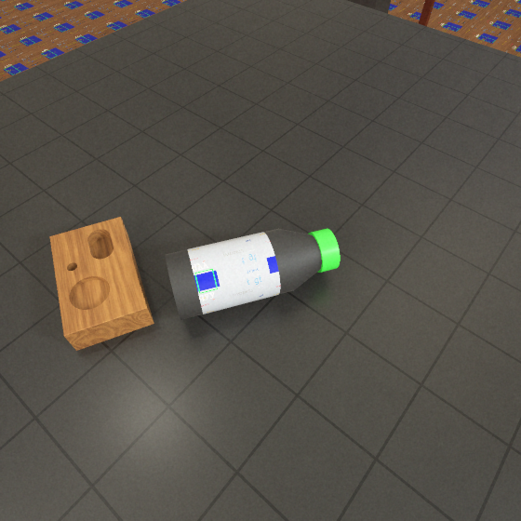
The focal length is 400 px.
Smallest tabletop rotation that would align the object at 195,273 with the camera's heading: 72 deg
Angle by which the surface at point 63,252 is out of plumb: 90 deg
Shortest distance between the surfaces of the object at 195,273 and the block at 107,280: 0.8 inches
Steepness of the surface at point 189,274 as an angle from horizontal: 21 deg
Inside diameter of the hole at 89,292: 1.0 inches
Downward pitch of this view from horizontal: 53 deg
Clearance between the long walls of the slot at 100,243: 0.6 inches
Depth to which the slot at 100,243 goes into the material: 0.4 inches
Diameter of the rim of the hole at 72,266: 0.3 inches
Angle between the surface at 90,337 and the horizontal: 90 deg
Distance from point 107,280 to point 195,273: 2.7 inches
